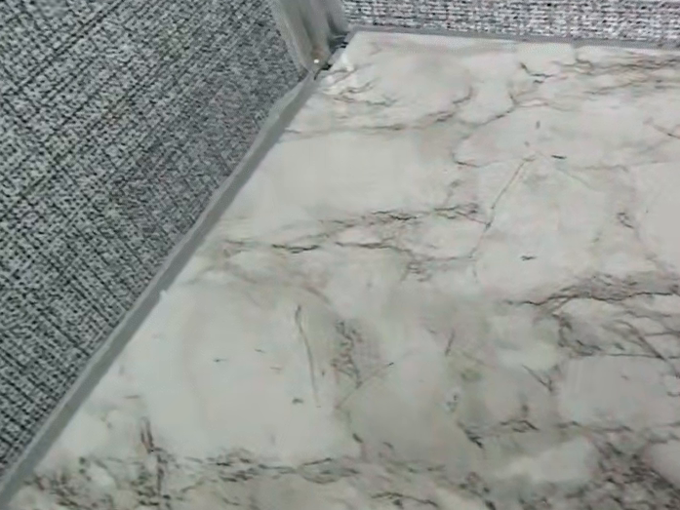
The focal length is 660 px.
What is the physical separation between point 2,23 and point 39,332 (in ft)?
0.550

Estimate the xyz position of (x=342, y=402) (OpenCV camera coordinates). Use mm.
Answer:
(6, 65, 334)

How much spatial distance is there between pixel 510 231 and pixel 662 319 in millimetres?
97

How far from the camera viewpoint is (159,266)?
517mm

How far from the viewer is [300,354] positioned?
0.360 meters

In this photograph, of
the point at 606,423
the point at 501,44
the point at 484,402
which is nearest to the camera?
the point at 606,423

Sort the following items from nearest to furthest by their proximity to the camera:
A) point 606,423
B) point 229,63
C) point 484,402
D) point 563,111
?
1. point 606,423
2. point 484,402
3. point 563,111
4. point 229,63

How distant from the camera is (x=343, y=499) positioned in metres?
0.305

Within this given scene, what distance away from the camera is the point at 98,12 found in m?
0.444

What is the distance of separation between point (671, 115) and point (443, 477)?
0.801ft

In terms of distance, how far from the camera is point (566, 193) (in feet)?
1.179

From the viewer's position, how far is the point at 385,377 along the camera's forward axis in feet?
1.094

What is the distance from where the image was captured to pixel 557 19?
461mm

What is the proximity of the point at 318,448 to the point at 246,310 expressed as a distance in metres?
0.095

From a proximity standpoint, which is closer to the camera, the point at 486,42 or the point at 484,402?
the point at 484,402

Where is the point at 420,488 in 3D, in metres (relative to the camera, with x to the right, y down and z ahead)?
(0.038, 0.094, 0.295)

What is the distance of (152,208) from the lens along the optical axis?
0.504 meters

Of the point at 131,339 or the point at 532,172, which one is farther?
the point at 131,339

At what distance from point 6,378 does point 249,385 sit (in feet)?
0.529

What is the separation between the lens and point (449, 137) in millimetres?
421

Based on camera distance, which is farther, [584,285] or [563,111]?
[563,111]

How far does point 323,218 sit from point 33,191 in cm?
16.6

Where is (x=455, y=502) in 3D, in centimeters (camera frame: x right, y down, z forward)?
(5.2, 9.7, 28.5)
